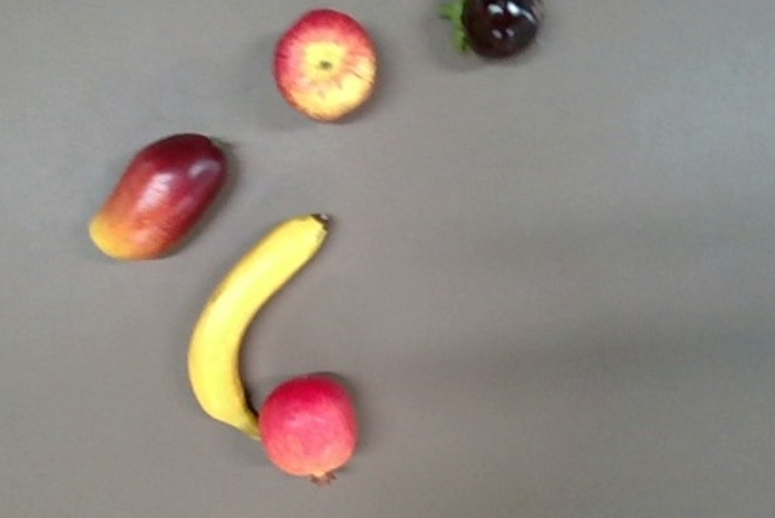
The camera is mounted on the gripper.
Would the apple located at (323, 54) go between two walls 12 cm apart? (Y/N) Y.
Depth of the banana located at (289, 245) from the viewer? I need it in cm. I'd estimate 56.9 cm.
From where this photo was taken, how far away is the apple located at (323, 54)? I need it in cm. It's about 51.3 cm away.
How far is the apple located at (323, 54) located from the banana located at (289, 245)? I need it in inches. Roughly 5.5 in in a straight line.
